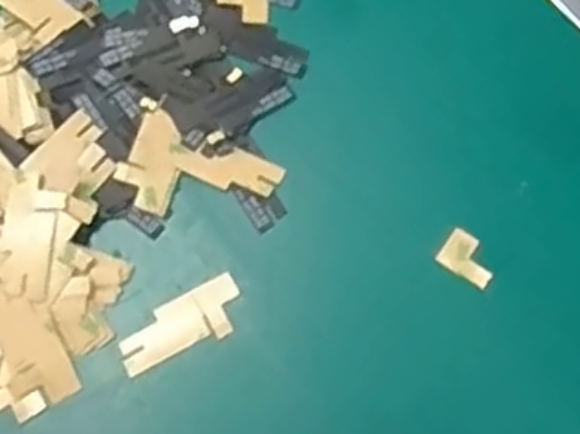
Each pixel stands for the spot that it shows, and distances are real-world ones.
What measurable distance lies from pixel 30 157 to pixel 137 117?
37 millimetres

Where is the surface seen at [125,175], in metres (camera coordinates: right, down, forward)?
(-0.053, -0.014, 0.307)

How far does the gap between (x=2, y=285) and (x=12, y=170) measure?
37 millimetres

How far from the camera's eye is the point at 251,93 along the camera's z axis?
1.045 feet

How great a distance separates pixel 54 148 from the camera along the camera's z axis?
1.009 feet

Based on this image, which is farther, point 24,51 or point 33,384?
point 24,51

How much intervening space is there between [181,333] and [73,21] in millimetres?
116

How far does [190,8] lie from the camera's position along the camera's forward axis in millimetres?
329

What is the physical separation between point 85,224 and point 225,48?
0.255 feet

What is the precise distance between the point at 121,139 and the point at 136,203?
0.075 feet

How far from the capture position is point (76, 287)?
29.6 cm

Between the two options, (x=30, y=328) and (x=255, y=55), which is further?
(x=255, y=55)

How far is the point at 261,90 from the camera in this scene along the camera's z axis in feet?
1.05

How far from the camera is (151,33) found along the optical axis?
0.33 metres

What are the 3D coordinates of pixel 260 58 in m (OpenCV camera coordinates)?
(-0.010, -0.055, 0.323)

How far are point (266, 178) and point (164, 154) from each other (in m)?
0.03

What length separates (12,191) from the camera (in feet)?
0.99

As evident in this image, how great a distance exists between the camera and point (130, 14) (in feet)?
1.09

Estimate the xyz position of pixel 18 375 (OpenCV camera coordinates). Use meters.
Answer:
(-0.081, 0.047, 0.290)

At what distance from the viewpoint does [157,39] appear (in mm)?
324
